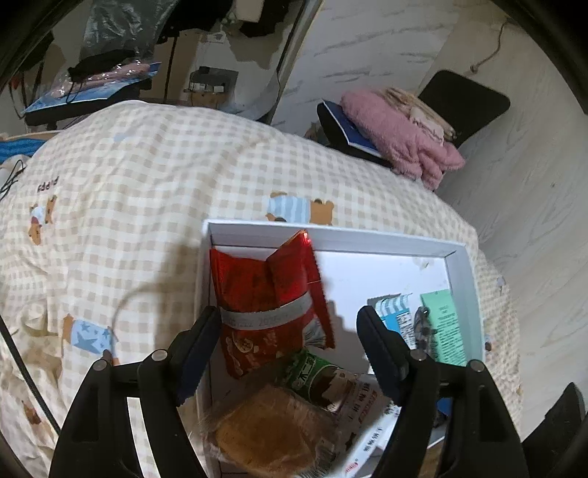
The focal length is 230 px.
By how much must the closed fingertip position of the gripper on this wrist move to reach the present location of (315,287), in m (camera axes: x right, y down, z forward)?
(0.018, -0.011, 0.011)

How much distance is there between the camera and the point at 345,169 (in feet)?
0.780

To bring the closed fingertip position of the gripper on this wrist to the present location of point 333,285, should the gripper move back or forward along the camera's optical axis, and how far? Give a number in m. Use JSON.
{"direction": "forward", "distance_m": 0.050}

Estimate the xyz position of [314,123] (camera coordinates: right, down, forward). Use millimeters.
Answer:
(146, -698, 1093)

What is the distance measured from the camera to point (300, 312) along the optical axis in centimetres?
12.1

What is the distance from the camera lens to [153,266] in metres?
0.139

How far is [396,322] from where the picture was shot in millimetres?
166

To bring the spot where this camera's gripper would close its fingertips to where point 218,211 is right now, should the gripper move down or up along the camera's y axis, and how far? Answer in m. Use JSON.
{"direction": "up", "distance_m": 0.066}

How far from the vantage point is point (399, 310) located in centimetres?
17.2

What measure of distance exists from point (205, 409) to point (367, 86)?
1.340 m

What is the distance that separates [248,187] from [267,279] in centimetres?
9.8

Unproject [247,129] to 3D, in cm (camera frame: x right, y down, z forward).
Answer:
(-4.3, -12.7, 21.0)

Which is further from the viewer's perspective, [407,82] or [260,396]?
[407,82]

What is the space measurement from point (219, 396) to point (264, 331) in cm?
6.9

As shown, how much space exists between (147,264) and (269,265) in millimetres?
89

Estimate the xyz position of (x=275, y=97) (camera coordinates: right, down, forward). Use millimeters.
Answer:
(-68, -829, 1020)

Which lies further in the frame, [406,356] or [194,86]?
[194,86]

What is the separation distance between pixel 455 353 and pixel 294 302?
0.616ft

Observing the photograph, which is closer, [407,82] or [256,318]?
[256,318]

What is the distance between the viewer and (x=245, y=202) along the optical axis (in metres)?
0.183

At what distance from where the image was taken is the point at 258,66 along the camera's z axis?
3.811 ft

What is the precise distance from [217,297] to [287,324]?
4.1 centimetres

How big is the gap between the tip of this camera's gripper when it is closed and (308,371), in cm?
4.8

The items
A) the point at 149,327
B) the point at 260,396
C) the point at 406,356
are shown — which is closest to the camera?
the point at 406,356

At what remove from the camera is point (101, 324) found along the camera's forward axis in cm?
11.9

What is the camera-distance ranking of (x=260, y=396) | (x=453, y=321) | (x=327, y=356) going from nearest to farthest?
(x=260, y=396)
(x=327, y=356)
(x=453, y=321)

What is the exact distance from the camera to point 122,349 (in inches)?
4.57
